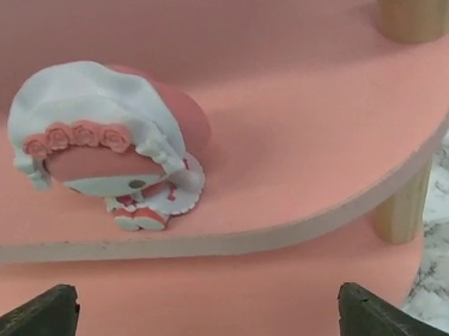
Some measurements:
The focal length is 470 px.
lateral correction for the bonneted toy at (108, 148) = Left by 2.5 cm.
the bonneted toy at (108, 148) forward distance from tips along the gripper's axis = 1.7 cm.
